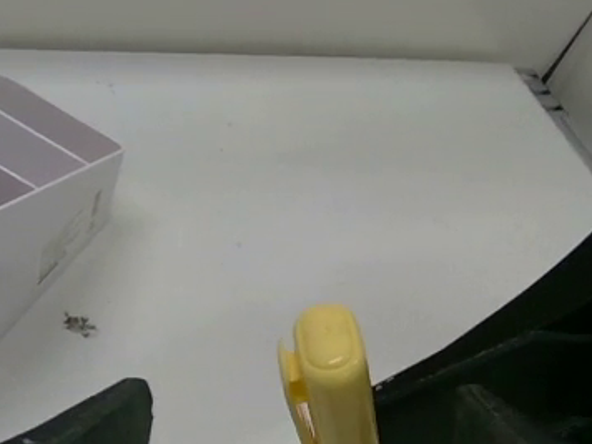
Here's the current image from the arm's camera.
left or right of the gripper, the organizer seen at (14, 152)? left
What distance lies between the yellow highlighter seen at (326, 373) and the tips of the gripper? 2.5cm
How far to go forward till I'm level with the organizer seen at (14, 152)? 22.5cm
